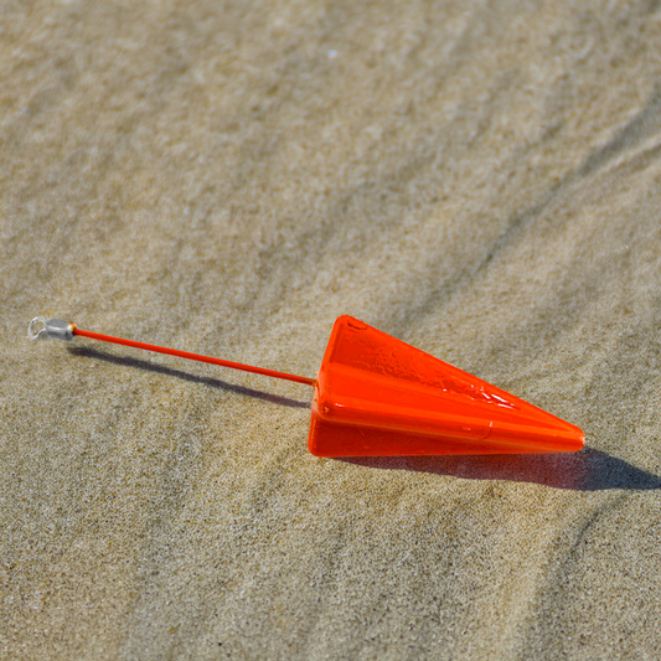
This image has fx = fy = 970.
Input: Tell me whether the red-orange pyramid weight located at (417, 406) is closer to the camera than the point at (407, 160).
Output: Yes
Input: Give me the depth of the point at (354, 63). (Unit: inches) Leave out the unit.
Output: 13.9
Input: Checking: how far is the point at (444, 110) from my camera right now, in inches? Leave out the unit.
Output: 13.4
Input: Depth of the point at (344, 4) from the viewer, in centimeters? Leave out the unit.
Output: 36.6
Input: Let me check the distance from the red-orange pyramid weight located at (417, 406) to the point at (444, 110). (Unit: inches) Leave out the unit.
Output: 5.1
